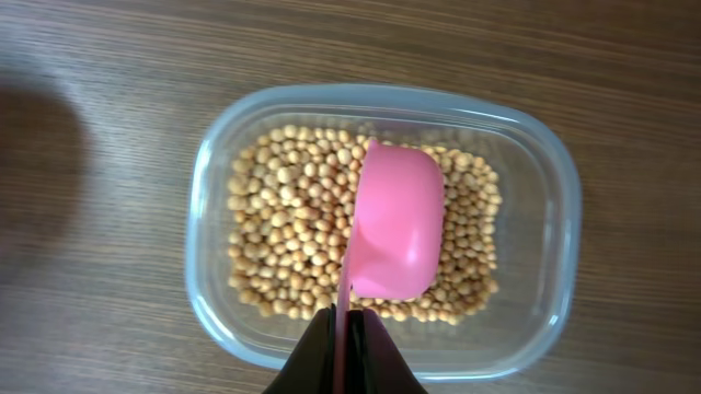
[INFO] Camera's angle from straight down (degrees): 3
